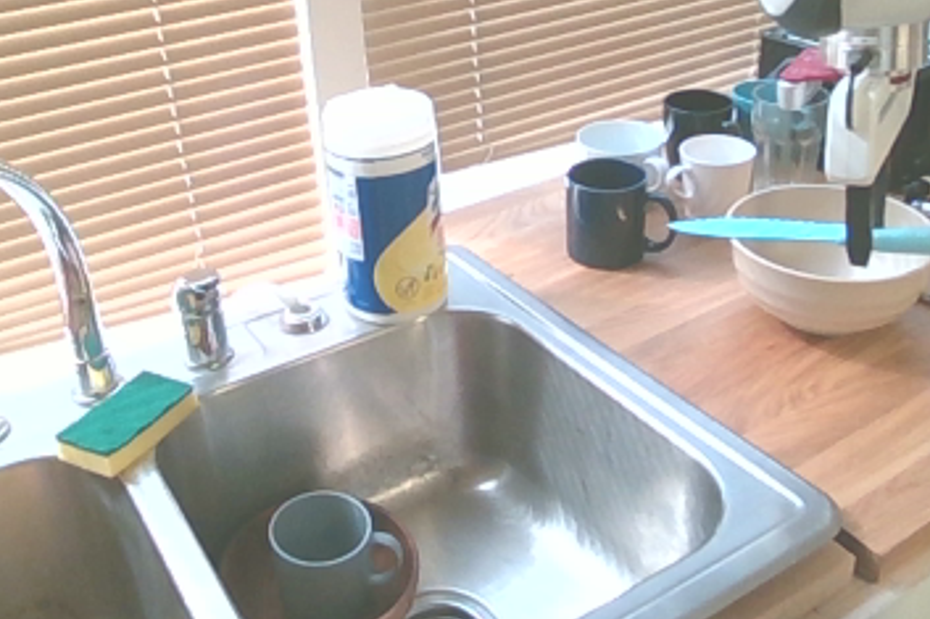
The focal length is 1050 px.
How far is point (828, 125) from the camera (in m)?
0.81
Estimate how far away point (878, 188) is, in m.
0.94
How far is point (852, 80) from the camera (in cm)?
80.5
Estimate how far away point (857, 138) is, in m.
0.81
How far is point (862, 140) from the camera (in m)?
0.80
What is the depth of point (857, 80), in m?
0.81
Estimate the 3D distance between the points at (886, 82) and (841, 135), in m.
0.07
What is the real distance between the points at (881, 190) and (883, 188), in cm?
0.3
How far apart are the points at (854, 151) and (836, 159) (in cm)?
1.5
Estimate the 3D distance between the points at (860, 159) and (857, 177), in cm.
1.6
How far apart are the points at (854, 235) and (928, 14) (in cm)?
22.1
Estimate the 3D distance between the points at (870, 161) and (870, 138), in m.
0.02
